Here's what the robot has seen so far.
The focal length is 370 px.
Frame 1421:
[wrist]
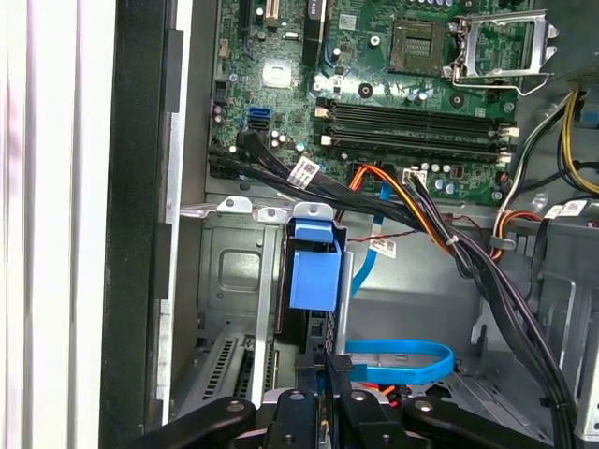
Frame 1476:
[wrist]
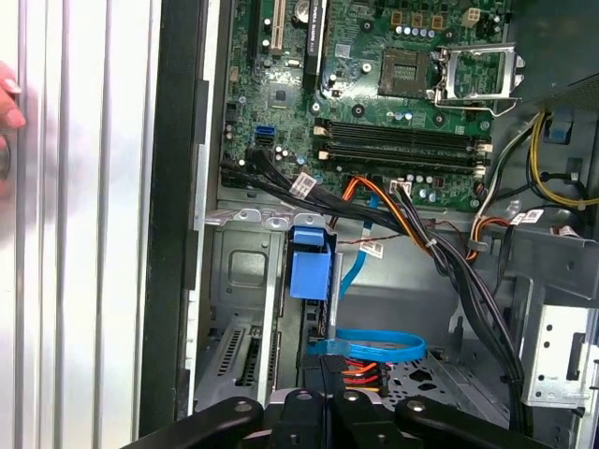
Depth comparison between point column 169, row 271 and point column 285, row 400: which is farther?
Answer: Point column 169, row 271.
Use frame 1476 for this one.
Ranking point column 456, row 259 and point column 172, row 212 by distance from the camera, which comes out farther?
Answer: Point column 456, row 259.
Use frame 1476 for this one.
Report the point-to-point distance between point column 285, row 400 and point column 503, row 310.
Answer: 320 millimetres.
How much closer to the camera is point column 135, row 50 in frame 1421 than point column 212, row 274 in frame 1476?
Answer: 223 millimetres.
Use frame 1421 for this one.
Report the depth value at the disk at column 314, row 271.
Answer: 166 millimetres.
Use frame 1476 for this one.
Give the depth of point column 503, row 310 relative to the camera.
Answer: 361 millimetres.
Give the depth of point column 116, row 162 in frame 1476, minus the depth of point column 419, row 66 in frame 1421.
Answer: 60 millimetres.
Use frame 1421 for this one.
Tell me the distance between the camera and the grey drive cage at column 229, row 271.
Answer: 322 millimetres.
